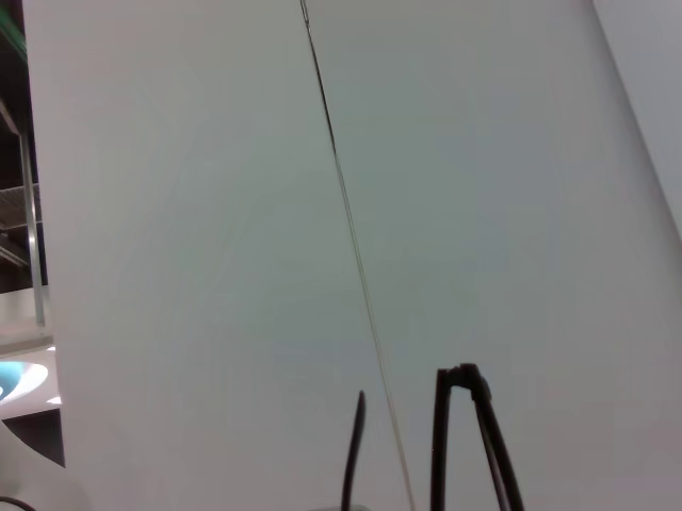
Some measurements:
Q1. How far is the point at (549,480) away from the point at (85,366)? Measure in cm.
A1. roughly 49.0 cm

Q2. what is distance of the point at (286,69) to the camera
Measure in cm.
A2. roughly 75.6 cm

Q3. How far is the point at (531,158) located from the point at (286,69)? Measure in cm.
A3. roughly 29.8 cm

Q4. What's the depth to the point at (241,301)? Measure in cm.
A4. roughly 69.8 cm

